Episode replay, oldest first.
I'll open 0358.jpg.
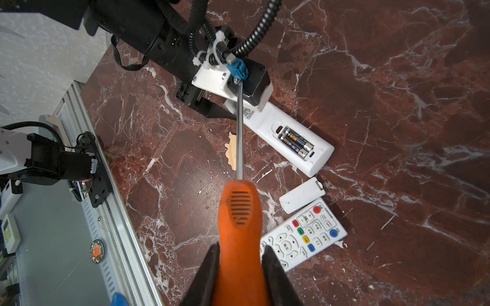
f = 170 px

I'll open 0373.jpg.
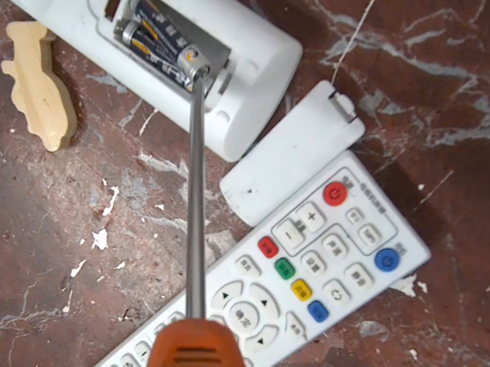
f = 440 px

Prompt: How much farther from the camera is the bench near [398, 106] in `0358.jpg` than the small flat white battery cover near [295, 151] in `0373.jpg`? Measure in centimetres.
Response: 3.6 centimetres.

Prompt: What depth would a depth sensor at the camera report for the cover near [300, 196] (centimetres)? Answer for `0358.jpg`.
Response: 23.9 centimetres.

